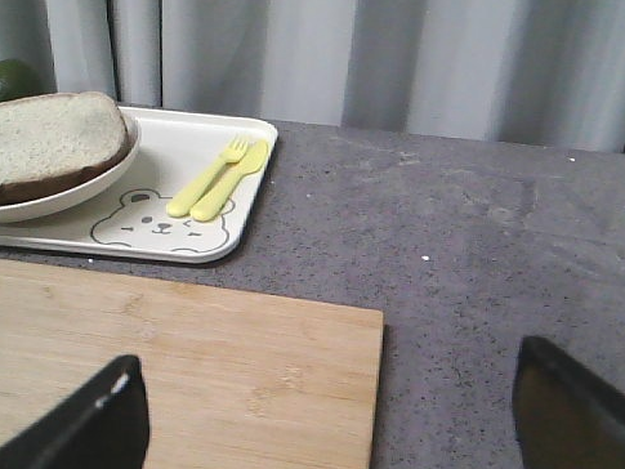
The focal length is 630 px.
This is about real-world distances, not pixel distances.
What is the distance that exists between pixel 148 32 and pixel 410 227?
0.386 meters

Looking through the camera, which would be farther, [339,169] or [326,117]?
[326,117]

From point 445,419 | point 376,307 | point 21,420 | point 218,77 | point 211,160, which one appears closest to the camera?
point 21,420

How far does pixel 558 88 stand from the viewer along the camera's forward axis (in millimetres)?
714

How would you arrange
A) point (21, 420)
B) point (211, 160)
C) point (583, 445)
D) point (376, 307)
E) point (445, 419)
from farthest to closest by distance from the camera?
point (211, 160), point (376, 307), point (445, 419), point (21, 420), point (583, 445)

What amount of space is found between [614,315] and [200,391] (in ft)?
1.027

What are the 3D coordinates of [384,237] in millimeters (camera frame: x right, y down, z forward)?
(63, 3, 555)

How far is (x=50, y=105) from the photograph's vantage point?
1.915 feet

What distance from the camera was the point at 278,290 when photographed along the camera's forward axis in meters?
0.488

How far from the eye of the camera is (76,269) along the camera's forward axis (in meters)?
0.471

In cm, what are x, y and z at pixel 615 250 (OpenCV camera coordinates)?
(26.5, 1.4, 55.5)

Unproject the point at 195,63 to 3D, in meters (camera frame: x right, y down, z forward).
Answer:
(-0.138, -0.201, 0.747)

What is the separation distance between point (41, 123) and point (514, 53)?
0.486 meters

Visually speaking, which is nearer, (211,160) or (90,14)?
(211,160)

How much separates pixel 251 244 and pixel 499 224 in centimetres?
22.8

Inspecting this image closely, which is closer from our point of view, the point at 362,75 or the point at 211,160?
the point at 211,160

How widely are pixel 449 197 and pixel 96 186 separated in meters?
0.325

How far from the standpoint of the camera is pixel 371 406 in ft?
1.239

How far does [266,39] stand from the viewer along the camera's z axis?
2.434ft

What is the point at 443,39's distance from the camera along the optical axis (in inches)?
27.46

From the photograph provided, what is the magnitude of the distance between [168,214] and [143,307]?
140mm

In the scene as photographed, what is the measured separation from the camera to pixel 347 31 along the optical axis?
2.301ft

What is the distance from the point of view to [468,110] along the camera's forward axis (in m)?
0.733
